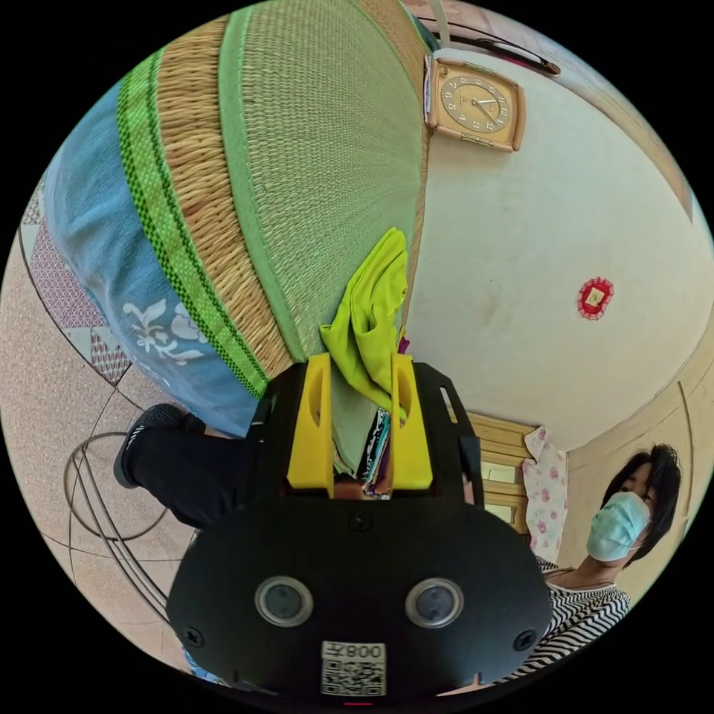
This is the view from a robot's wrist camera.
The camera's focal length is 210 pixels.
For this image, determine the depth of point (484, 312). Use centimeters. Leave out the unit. 108.6
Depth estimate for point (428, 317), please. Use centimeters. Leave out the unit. 127.1
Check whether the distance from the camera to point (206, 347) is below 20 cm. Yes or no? Yes.
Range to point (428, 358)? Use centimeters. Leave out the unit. 154.1
